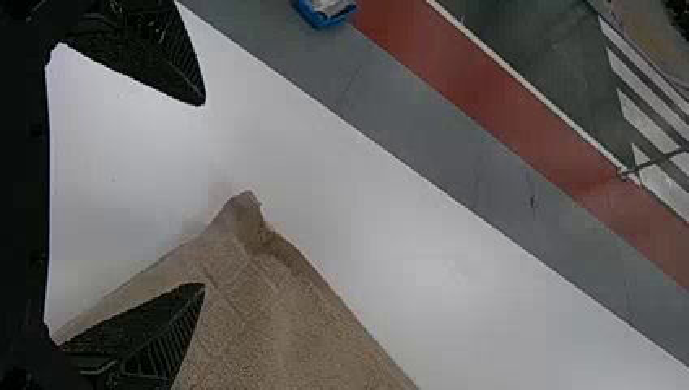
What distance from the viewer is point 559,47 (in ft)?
11.78

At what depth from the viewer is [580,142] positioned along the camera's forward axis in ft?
9.15

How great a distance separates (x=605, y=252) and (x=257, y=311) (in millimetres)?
2611

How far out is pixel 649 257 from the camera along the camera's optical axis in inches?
97.62

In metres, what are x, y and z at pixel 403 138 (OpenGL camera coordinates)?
(0.286, 0.264, -1.704)

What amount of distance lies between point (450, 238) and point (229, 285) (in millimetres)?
235

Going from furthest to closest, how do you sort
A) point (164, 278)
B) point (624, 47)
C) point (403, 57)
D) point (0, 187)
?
1. point (624, 47)
2. point (403, 57)
3. point (164, 278)
4. point (0, 187)

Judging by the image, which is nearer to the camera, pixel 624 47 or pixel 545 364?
pixel 545 364

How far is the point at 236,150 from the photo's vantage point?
0.30m

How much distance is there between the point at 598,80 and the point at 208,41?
15.187 feet

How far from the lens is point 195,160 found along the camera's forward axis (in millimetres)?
275

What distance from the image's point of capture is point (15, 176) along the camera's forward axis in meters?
0.09

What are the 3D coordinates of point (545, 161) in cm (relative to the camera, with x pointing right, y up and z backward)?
(133.6, 21.3, -233.1)

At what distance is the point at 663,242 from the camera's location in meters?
2.72

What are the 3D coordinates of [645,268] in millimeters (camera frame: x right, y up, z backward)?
(2057, -515, -2378)

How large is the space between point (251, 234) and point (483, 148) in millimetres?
1983

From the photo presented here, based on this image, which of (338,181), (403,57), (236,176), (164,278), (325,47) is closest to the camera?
(164,278)

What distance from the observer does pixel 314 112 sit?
35.7cm

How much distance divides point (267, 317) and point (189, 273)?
0.06 meters

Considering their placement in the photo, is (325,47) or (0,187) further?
(325,47)

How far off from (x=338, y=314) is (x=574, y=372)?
29.6 centimetres

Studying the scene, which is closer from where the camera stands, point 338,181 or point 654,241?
point 338,181

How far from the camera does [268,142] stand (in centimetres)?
31.5
